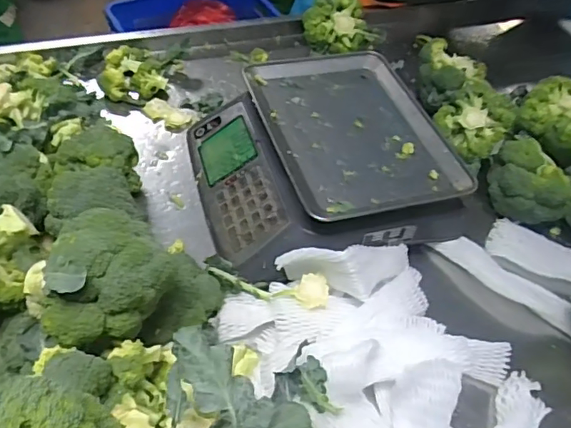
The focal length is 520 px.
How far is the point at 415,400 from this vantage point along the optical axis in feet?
1.80

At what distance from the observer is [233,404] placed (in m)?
0.40

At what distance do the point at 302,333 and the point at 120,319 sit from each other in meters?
0.21

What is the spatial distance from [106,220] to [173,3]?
68.44 inches

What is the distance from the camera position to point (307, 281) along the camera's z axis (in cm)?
62.2

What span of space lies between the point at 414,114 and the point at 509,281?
0.27 m

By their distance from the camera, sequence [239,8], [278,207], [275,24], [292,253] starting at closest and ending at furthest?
[292,253]
[278,207]
[275,24]
[239,8]

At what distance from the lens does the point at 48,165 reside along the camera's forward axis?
2.342 feet

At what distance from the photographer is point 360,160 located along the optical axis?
2.303 feet

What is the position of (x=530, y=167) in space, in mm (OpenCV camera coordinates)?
(325, -61, 695)

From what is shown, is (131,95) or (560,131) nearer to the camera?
(560,131)

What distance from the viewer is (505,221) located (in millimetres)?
758

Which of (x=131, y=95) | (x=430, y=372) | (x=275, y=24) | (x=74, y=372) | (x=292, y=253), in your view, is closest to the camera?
(x=74, y=372)

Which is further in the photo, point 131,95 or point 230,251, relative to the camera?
point 131,95

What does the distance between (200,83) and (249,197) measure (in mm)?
331

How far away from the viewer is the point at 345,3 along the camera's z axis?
95.1 centimetres

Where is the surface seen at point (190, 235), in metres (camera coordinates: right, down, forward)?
(-0.132, 0.030, 0.731)

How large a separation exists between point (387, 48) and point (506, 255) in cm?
49.6

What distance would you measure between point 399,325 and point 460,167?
0.23 m

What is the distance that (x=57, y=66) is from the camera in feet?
2.94

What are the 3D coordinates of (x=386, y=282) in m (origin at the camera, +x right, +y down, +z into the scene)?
(0.123, 0.083, 0.638)

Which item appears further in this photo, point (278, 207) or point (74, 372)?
point (278, 207)

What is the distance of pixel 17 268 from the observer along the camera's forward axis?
1.734 feet
